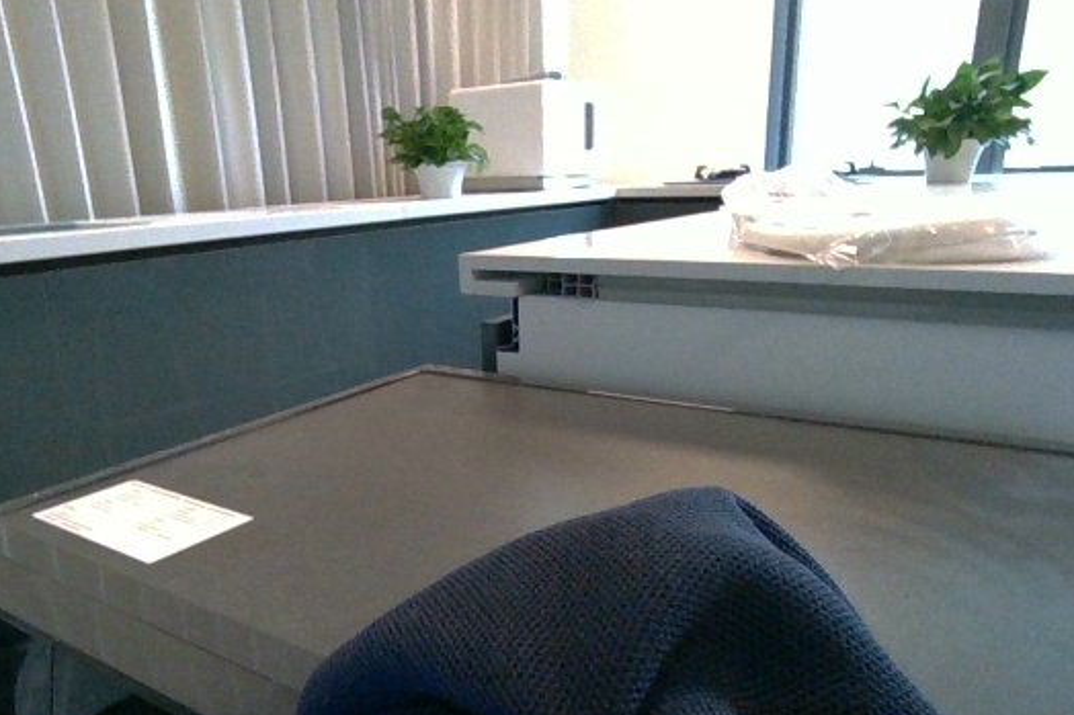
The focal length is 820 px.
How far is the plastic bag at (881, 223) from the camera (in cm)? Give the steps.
Physical span ≈ 27.0 cm
Edges: (729, 210), (1039, 237)
Span in the image = √((1039 - 729)² + (237 - 210)²) = 311 px
Distance from the camera = focal length × physical span / span in the image = 820 × 27.0 / 311 = 71.2 cm
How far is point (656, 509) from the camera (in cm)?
9.0
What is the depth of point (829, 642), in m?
0.082
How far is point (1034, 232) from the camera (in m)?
0.624
